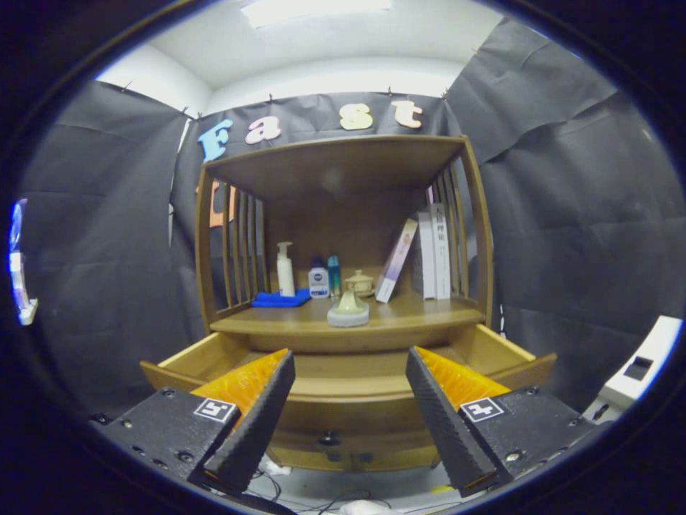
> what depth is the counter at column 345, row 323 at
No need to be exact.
38 cm
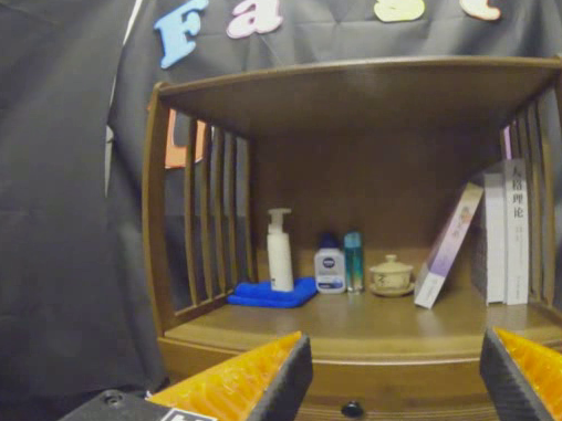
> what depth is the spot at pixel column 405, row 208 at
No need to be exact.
70 cm
